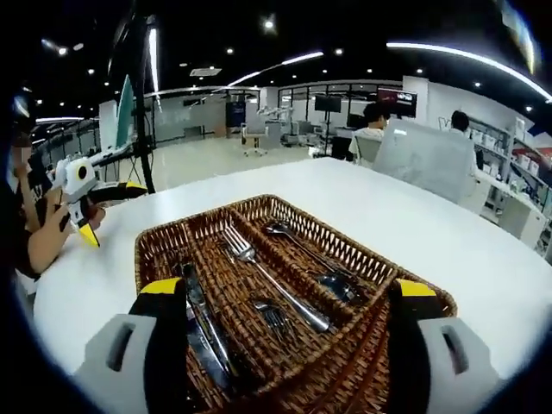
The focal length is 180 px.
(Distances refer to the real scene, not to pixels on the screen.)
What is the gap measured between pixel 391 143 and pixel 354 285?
2.436ft

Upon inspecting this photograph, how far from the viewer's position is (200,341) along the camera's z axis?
12.5cm

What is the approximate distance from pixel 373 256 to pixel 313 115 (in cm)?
582.3

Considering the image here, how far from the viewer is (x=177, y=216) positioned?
1.142 feet

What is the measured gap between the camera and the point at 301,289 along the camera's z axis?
186 millimetres

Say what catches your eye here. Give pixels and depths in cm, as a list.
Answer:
- basket [259,201]: 32.8 cm

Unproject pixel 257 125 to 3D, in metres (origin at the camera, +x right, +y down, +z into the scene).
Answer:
(-0.704, -1.870, 4.236)

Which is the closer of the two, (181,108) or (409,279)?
(409,279)

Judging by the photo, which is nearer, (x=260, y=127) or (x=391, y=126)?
(x=391, y=126)

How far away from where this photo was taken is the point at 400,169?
2.201ft

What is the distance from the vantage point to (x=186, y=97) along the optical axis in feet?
14.972

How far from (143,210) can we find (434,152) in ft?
3.323

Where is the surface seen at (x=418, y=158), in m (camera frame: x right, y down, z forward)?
(0.558, -0.179, 0.605)

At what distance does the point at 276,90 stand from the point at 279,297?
663.1 cm

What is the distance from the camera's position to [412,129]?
62.2 cm

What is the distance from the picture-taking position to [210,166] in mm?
3406

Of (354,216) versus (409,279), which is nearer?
(409,279)

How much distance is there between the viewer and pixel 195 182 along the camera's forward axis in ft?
1.744
